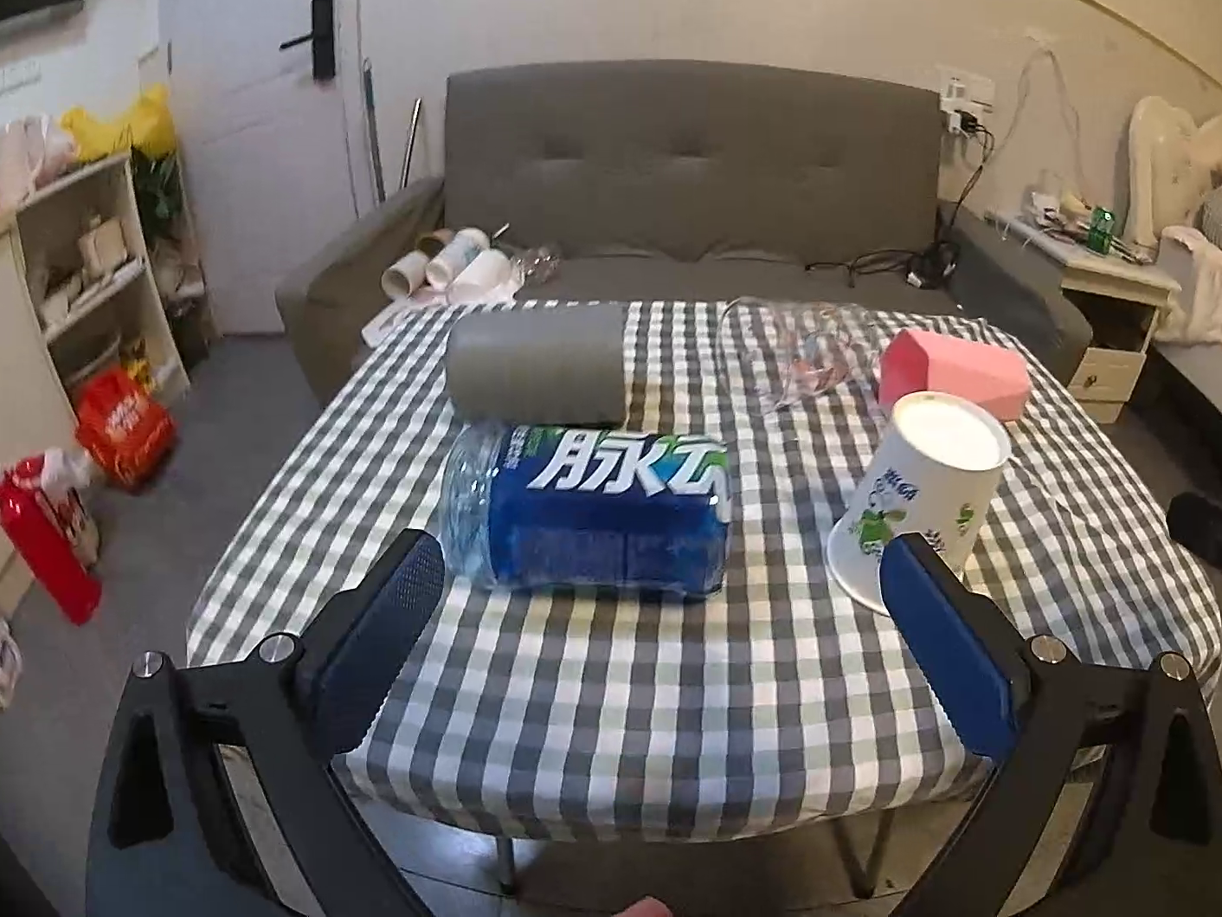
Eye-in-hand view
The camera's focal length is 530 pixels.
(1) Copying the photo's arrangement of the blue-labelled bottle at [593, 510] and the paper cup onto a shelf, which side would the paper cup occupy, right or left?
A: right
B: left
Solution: A
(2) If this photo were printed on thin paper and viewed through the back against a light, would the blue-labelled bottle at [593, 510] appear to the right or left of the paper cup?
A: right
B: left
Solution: A
